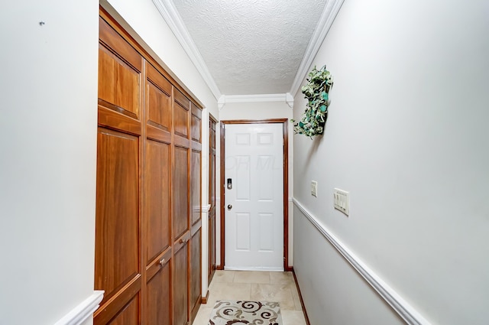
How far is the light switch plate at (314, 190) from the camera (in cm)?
177.2
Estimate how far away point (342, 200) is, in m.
1.168
